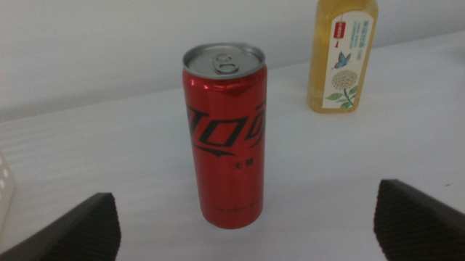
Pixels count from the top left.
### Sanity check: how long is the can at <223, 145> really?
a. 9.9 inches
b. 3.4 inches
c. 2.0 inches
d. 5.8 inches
d

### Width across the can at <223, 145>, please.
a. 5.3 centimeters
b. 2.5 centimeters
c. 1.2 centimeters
a

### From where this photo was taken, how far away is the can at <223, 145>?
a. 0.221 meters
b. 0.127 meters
a

